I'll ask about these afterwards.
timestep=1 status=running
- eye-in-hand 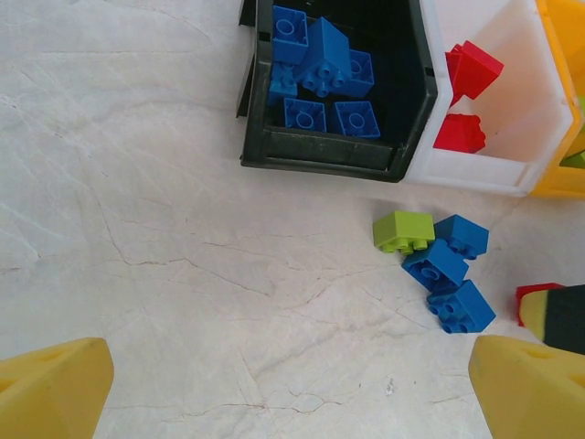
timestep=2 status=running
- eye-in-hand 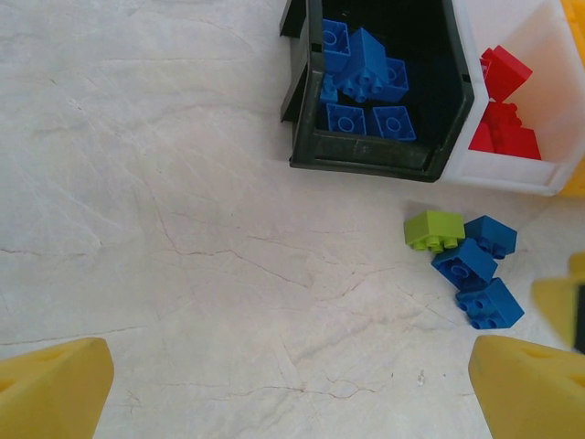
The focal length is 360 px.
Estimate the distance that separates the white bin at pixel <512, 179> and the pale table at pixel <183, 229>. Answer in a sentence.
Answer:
From the white bin at pixel <512, 179> to the pale table at pixel <183, 229> it is 10.2 inches.
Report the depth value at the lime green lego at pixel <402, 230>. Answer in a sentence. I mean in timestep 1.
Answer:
From the lens, the lime green lego at pixel <402, 230> is about 9.7 inches away.
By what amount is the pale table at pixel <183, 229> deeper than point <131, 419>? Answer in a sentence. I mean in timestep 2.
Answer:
The depth offset of the pale table at pixel <183, 229> relative to point <131, 419> is 1.7 inches.
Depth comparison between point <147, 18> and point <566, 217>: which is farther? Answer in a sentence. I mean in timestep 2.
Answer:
Seen from the camera, of point <147, 18> and point <566, 217> the further one is point <566, 217>.
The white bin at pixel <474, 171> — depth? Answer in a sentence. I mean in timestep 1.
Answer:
The distance from the camera to the white bin at pixel <474, 171> is 10.8 inches.
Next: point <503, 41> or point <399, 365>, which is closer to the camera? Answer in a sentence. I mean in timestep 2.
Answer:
Of point <503, 41> and point <399, 365>, the lower depth value goes to point <399, 365>.
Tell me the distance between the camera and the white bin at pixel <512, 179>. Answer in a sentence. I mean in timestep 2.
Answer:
The distance between the lens and the white bin at pixel <512, 179> is 11.3 inches.
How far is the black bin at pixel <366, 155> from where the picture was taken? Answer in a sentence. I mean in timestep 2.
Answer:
The distance between the camera and the black bin at pixel <366, 155> comes out to 10.2 inches.
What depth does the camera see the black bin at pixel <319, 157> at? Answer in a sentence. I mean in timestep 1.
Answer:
The range from the camera to the black bin at pixel <319, 157> is 9.6 inches.
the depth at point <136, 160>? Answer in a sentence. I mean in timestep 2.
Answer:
Point <136, 160> sits 9.9 inches from the camera.
